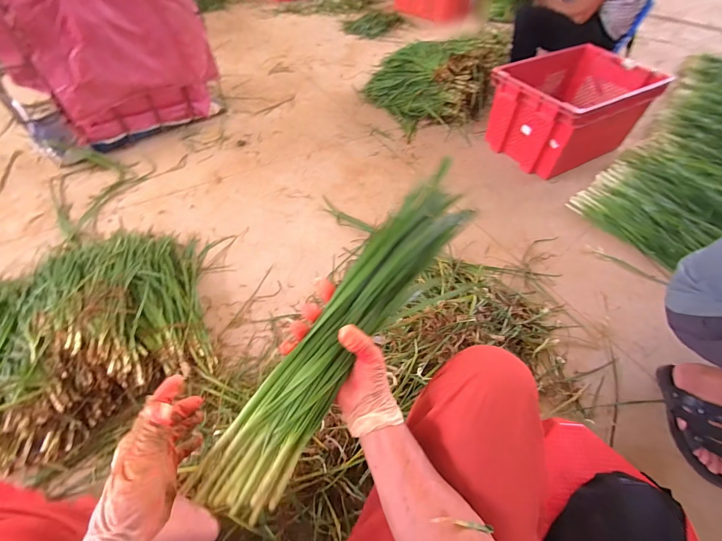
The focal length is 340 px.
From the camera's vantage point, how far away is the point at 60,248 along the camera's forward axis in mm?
1067

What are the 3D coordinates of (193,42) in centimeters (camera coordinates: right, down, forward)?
(-67.7, -92.5, 138.9)

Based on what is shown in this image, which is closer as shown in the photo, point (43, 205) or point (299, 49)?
point (43, 205)

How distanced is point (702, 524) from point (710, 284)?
496 millimetres

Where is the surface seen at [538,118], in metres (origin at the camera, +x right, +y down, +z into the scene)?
(0.688, -0.590, 1.327)

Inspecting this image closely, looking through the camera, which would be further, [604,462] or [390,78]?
[390,78]

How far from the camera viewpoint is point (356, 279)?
0.43 m

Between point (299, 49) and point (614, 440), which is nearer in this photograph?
point (614, 440)

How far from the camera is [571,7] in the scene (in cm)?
160.9

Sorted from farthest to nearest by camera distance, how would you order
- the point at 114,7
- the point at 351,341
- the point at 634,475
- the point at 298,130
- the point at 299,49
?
1. the point at 299,49
2. the point at 298,130
3. the point at 114,7
4. the point at 634,475
5. the point at 351,341

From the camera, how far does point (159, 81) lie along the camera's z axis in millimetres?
1405

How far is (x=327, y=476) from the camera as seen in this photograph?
70.4 centimetres

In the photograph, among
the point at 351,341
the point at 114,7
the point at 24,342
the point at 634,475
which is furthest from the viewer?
the point at 114,7

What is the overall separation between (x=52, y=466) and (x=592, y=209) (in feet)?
5.68

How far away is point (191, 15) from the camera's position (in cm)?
133.2

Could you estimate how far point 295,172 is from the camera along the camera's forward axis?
1404 mm

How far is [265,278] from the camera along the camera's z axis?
1.06 m

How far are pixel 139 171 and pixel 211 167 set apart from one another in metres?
0.28

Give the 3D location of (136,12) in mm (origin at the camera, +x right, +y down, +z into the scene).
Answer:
(-793, -914, 1214)

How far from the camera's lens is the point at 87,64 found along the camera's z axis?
120.3 cm

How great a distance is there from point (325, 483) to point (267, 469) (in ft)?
1.31

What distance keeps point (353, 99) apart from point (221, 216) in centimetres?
104.1

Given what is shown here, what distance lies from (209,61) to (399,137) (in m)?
0.89
